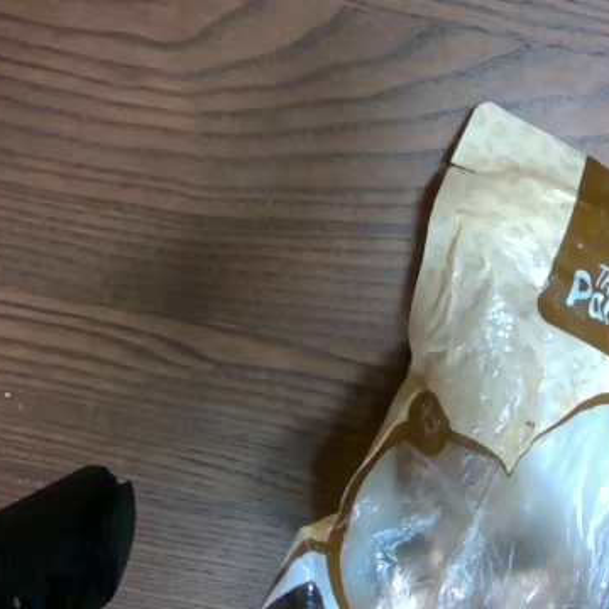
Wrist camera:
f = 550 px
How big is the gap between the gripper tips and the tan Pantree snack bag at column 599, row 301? ~11.8 centimeters
